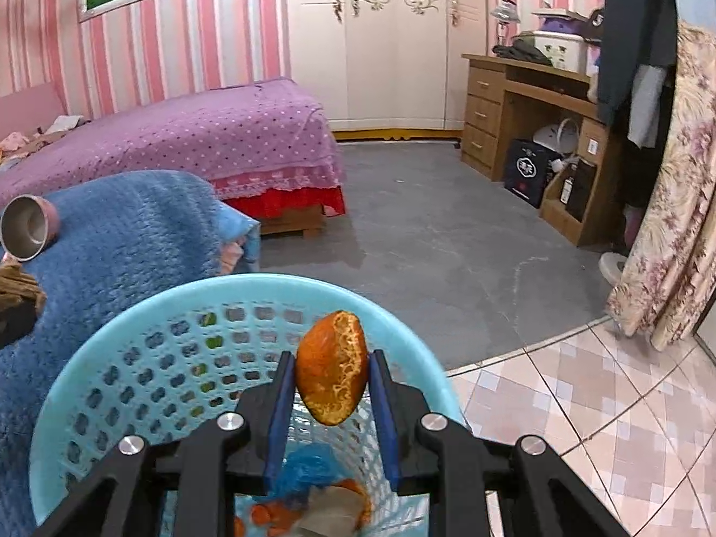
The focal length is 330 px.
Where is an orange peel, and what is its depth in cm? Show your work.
Pixel: (330, 367)
Edges: (331, 312), (331, 426)
Span in pixels = 426 - 312 = 114 px
Physical span: about 4.2 cm
Depth = focal length * physical span / span in pixels = 330 * 4.2 / 114 = 12.2 cm
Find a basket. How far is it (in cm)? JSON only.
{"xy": [75, 382], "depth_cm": 16.7}
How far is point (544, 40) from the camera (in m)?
1.252
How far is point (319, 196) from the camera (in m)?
1.086
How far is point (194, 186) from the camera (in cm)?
49.7
